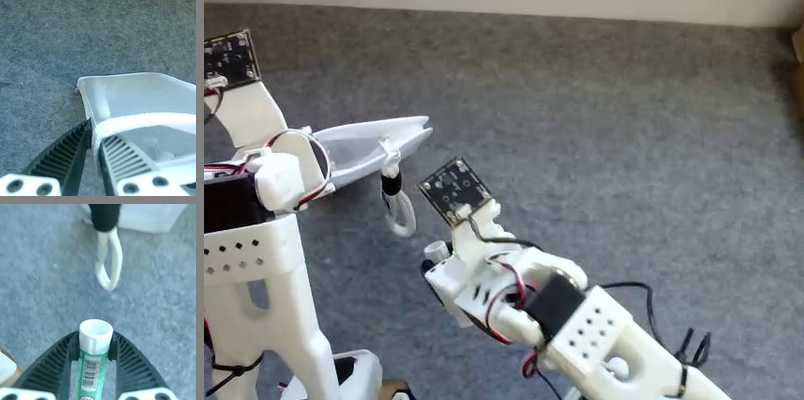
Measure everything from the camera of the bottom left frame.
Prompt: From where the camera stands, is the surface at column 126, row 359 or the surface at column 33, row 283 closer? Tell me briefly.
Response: The surface at column 126, row 359 is closest.

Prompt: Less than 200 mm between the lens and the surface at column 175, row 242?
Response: No

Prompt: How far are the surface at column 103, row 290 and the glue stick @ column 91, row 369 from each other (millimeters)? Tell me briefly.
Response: It comes to 147 mm.

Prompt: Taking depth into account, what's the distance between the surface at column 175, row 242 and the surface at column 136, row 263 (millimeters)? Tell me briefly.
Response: approx 62 mm

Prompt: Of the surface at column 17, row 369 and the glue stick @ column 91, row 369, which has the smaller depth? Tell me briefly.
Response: The glue stick @ column 91, row 369 is nearer.

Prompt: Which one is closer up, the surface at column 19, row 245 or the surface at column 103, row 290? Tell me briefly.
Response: The surface at column 103, row 290 is closest.

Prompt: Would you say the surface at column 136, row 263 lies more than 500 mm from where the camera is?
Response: No

